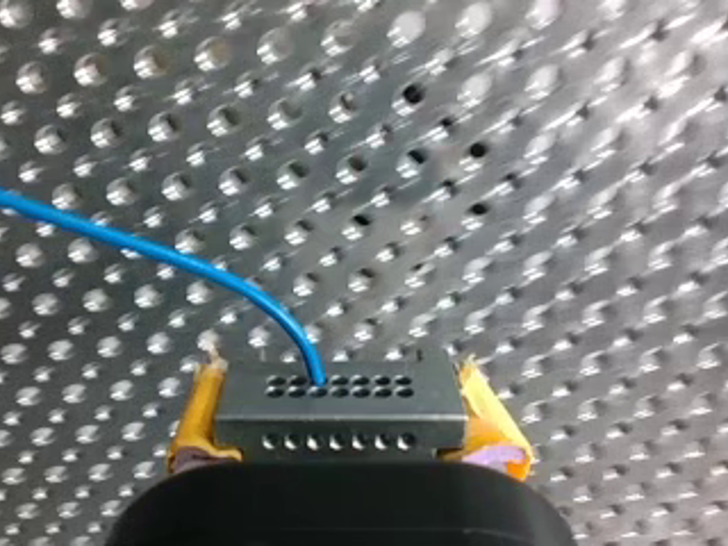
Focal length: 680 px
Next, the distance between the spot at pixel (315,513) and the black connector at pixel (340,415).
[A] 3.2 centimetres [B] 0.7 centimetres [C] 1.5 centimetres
A
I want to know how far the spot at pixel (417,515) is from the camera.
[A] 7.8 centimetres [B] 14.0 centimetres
A
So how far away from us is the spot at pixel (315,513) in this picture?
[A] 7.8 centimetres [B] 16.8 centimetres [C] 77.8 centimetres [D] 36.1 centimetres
A
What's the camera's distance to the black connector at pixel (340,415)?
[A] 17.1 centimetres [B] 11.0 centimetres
B
